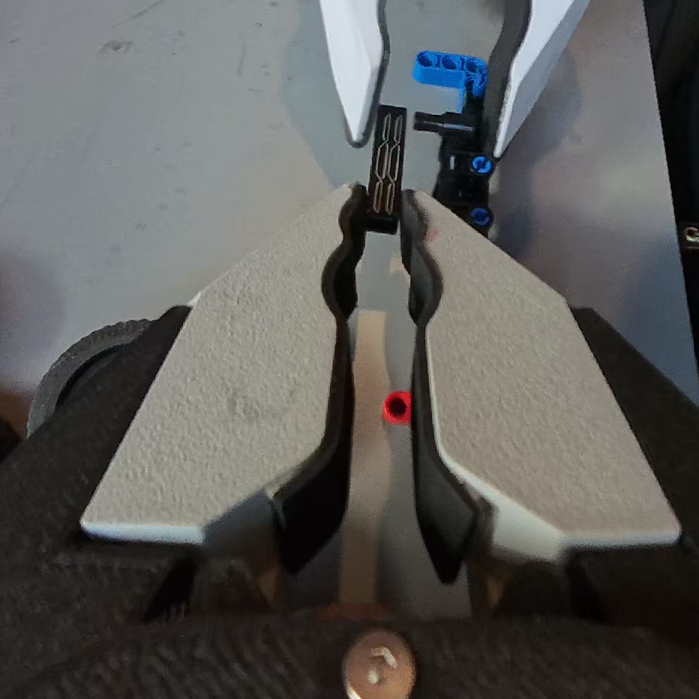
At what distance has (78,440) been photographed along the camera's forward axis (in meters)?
0.079

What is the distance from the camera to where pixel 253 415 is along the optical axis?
3.17 inches

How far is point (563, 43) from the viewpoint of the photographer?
0.465ft

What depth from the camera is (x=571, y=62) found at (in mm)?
195

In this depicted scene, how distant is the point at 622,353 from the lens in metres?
0.086

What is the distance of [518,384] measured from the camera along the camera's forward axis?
0.082m

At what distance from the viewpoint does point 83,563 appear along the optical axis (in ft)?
0.222

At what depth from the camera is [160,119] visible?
0.184 meters

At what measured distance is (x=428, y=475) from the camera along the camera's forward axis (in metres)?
0.077

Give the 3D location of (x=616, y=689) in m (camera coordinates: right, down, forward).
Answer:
(0.022, 0.027, 0.053)

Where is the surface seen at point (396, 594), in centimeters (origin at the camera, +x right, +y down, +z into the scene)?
(1.2, 5.5, 15.4)
